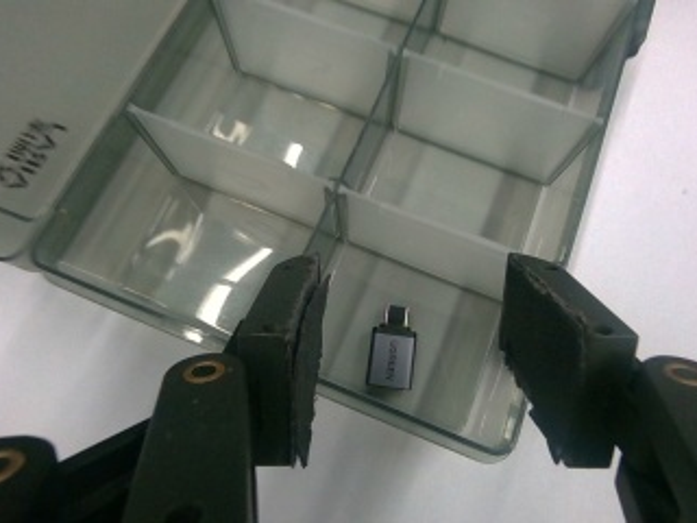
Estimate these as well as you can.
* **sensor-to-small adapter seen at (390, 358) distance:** 0.149m
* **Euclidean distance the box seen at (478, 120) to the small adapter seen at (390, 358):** 0.083m
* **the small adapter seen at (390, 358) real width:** 0.014m
